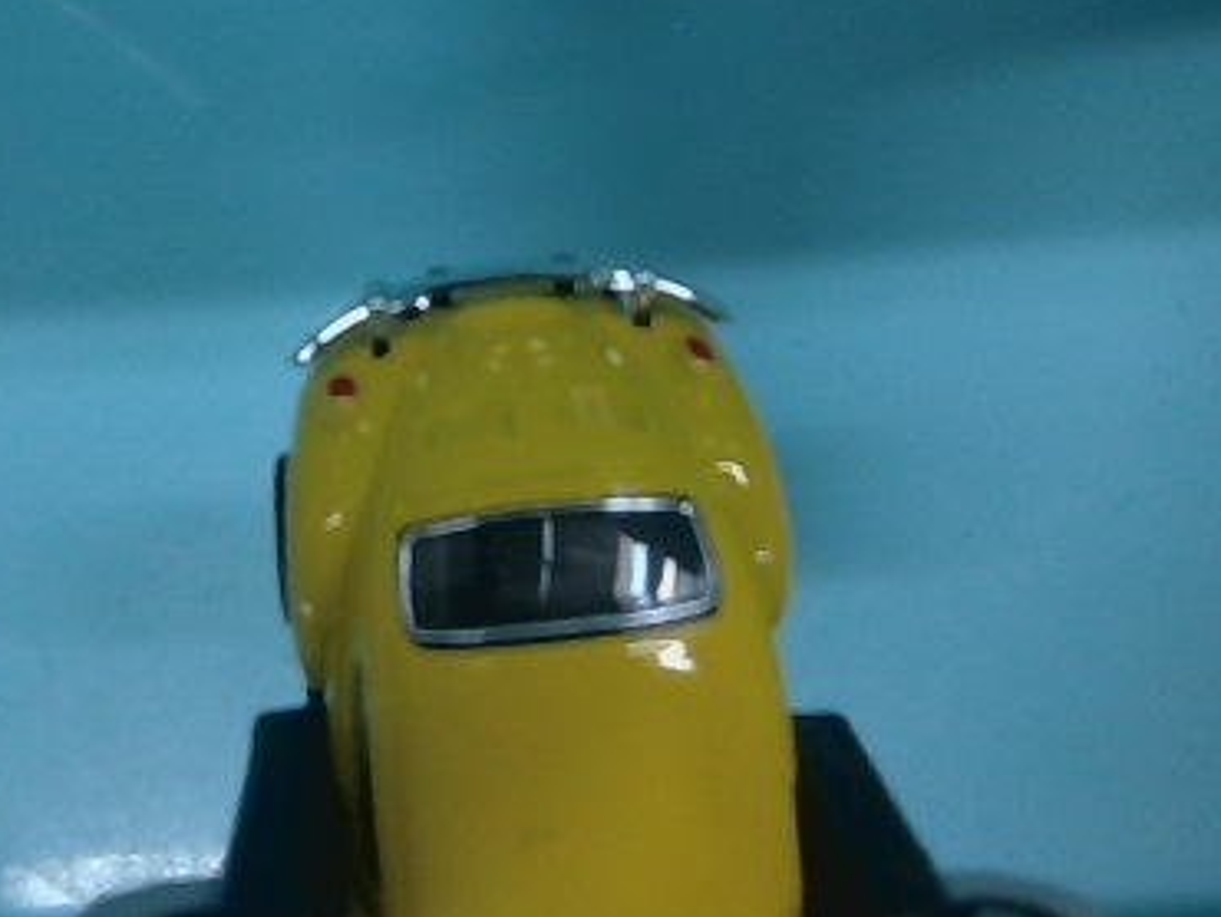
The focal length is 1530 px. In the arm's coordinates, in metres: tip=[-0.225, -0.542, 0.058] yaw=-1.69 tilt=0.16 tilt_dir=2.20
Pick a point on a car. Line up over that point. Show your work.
Car: pixel (539, 545)
Going straight down, the gripper lands at: (572, 586)
Gap right in the image ≈ 0.000 m
Gap up in the image ≈ 0.041 m
Image right, in the arm's axes = (cos(yaw), sin(yaw)) = (cos(-1.69), sin(-1.69)) = (-0.119, -0.993)
Image up, in the arm's axes = (-sin(yaw), cos(yaw)) = (0.993, -0.119)
Move = gap right × image right + gap up × image up = 0.000 × (-0.119, -0.993) + 0.041 × (0.993, -0.119) = (0.041, -0.005) m
Goal = tip + move = (-0.225, -0.542) + (0.041, -0.005) = (-0.184, -0.547) m
Distance to move = √(0.041² + (-0.005)²) = 0.041 m
Lined up before moving (within 0.02 m)? 0.041 ≥ 0.02, so no
